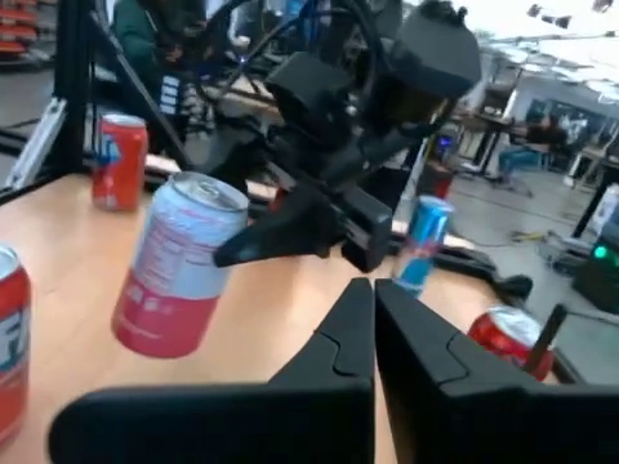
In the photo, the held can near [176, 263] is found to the left of the gripper.
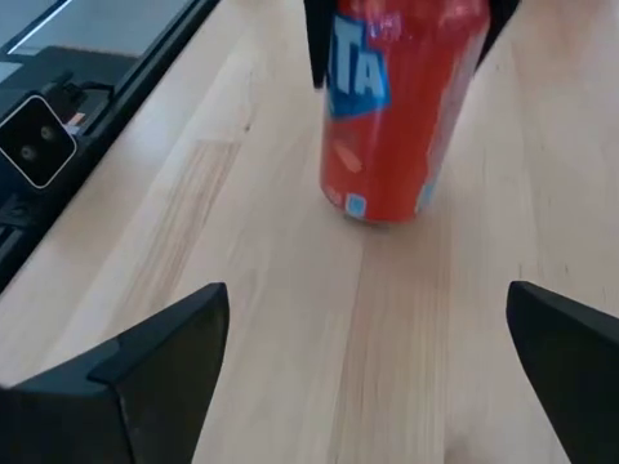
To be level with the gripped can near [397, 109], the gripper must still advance 0.086 meters.
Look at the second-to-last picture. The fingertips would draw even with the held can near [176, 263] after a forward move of 0.138 meters.
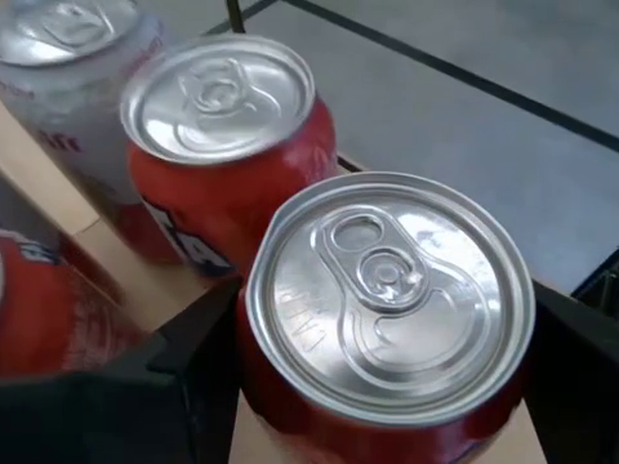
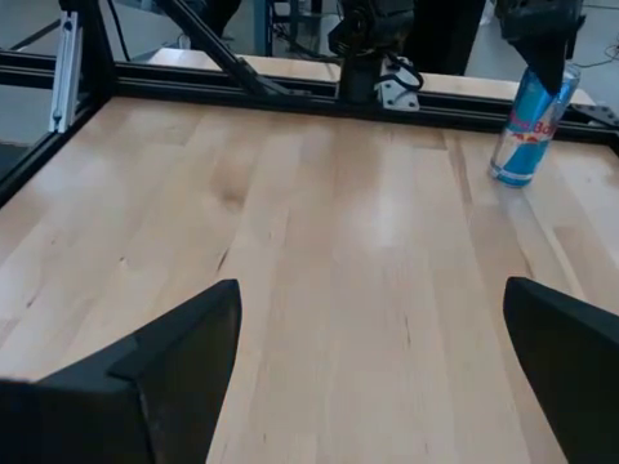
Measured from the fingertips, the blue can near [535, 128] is 0.416 meters away.
